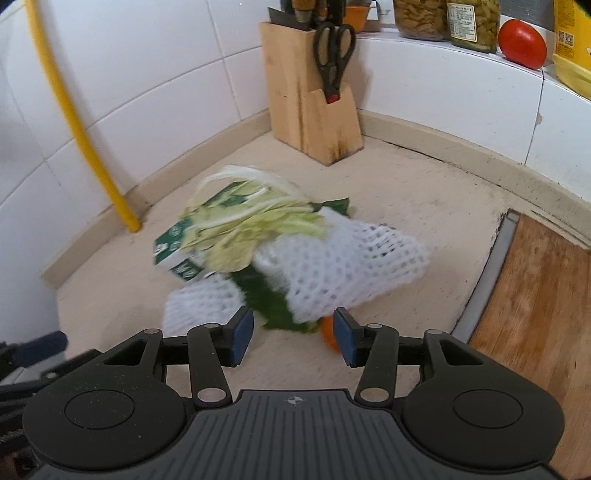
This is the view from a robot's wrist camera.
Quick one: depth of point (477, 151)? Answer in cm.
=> I'd estimate 29.6 centimeters.
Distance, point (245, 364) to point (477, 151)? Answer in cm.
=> Just about 37.5 centimeters.
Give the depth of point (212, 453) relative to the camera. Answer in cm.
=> 3.8 centimeters.
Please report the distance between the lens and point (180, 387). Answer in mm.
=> It's roughly 206 millimeters from the lens.
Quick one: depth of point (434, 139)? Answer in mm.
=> It's about 338 millimeters away.
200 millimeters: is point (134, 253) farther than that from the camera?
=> Yes.
